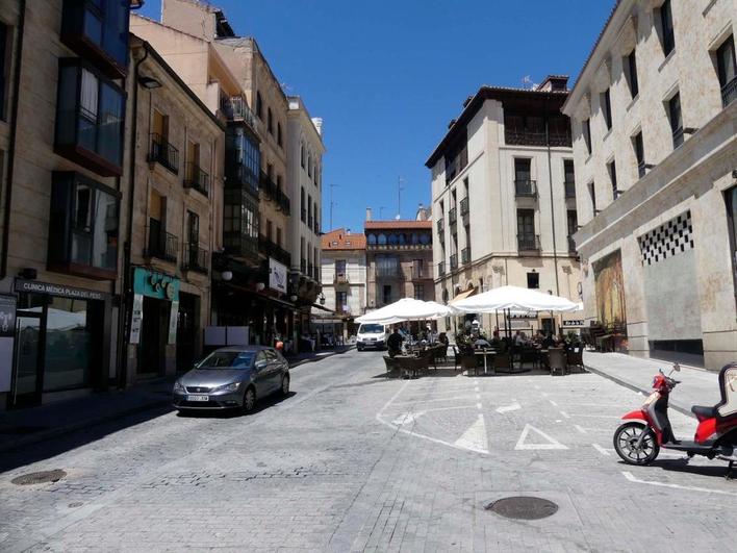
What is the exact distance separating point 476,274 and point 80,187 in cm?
2875

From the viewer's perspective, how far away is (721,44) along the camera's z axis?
48.9 feet

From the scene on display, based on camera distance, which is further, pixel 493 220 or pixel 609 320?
pixel 493 220

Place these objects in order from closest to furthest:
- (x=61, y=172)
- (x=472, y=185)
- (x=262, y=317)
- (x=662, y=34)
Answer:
(x=61, y=172) → (x=662, y=34) → (x=262, y=317) → (x=472, y=185)

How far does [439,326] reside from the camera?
1901 inches

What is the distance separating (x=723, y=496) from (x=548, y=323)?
30173 millimetres

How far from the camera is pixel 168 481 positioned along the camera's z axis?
651 cm

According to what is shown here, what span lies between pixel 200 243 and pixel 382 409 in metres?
13.8

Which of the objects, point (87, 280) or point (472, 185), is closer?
point (87, 280)

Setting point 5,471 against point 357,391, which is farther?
point 357,391

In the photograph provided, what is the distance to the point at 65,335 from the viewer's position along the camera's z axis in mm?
14531

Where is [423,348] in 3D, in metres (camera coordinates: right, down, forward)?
(2.17, 2.85, 22.20)

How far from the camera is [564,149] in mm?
37375

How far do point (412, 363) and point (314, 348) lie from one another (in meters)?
22.2

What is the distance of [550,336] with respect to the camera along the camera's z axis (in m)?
21.3

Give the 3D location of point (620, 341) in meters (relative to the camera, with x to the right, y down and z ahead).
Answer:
(10.28, 2.63, 22.75)

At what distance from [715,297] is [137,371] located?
17.5 metres

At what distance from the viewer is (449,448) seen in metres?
8.10

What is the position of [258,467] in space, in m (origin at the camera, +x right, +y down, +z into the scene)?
(-1.41, 2.44, 7.17)

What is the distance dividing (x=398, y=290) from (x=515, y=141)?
30940 millimetres

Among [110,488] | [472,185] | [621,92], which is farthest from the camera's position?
[472,185]

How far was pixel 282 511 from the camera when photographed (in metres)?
5.30

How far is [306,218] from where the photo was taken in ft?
133
